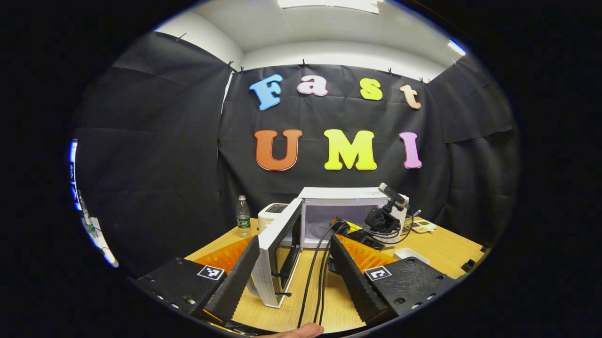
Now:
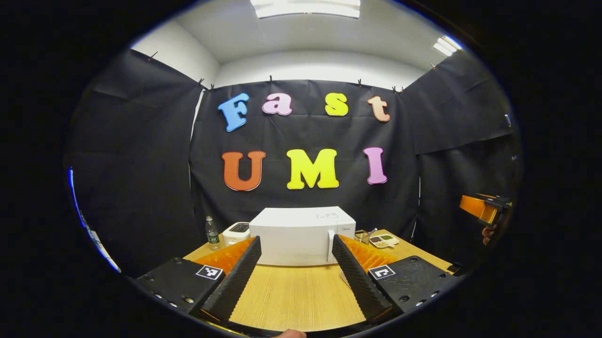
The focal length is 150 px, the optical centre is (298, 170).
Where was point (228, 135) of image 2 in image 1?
[261, 113]
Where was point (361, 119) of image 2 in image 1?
[395, 104]
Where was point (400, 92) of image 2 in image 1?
[427, 83]
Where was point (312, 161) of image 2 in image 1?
[350, 142]
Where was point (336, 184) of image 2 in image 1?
[373, 166]
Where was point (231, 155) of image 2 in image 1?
[265, 133]
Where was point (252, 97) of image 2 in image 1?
[285, 78]
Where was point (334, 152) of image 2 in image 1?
[371, 134]
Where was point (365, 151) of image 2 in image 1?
[400, 135]
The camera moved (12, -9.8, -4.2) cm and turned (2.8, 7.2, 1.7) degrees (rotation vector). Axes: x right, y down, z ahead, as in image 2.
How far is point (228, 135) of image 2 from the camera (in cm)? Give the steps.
Same point in image 1: (261, 113)
Lens distortion: too large to triangulate
Depth by eye: about 96.7 cm
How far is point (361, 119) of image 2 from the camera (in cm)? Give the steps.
Same point in image 1: (395, 104)
Lens distortion: too large to triangulate
Depth by eye: about 102.4 cm
